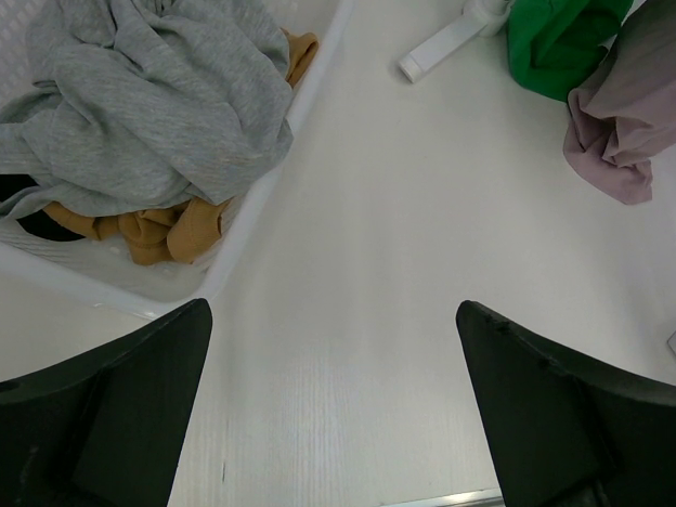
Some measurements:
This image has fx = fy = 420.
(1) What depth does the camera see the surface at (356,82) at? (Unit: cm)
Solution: 48.7 centimetres
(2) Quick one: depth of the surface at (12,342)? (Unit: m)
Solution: 0.326 metres
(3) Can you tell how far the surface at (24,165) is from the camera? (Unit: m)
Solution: 0.286 metres
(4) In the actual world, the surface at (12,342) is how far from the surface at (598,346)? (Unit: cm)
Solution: 58.0 centimetres
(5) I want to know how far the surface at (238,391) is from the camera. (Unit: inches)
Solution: 14.3 inches
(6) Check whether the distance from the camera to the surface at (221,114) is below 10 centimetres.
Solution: no
